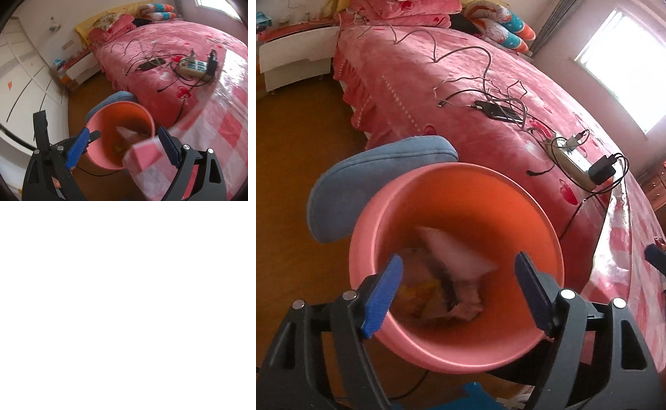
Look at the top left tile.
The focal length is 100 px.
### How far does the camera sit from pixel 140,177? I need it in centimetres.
approximately 10.9 centimetres

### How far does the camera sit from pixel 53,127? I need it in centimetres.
approximately 84.5 centimetres

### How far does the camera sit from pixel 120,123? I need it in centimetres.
approximately 37.4 centimetres

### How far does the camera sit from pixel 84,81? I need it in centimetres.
approximately 158.4 centimetres

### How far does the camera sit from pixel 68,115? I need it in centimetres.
approximately 126.0 centimetres

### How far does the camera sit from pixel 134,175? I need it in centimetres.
approximately 12.3 centimetres

